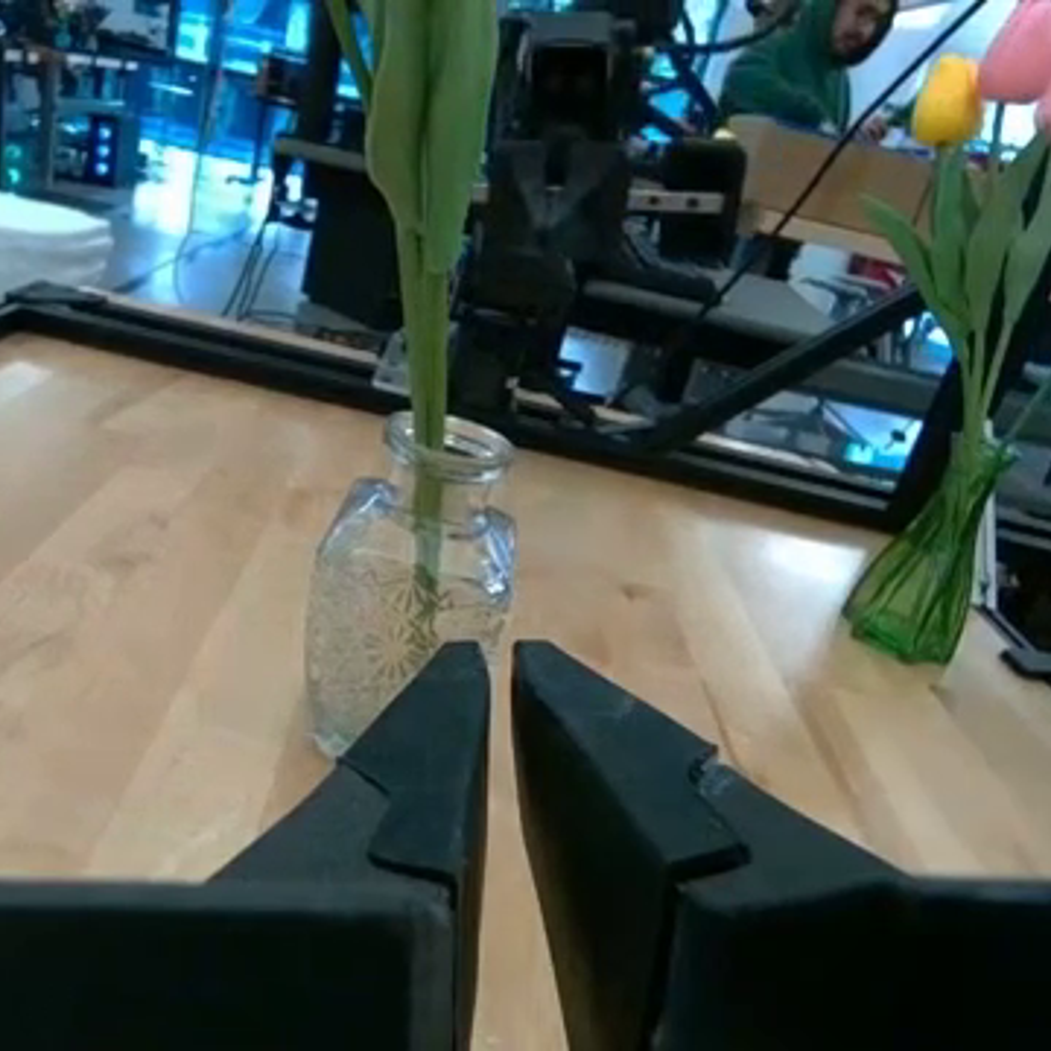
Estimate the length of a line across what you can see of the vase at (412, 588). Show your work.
Physical size ≈ 6.7 cm
Endpoints: (314, 577), (508, 599)
Apparent size = √((508 - 314)² + (599 - 577)²) = 195 px
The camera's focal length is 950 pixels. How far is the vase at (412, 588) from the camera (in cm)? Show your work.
Depth = focal length × physical size / apparent size = 950 × 6.7 / 195 = 32.6 cm
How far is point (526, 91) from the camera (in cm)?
50.5
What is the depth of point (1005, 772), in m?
0.461
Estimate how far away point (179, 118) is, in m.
4.536
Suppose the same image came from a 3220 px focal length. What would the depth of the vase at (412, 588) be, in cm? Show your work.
Depth = focal length × physical size / apparent size = 3220 × 6.7 / 195 = 110.6 cm
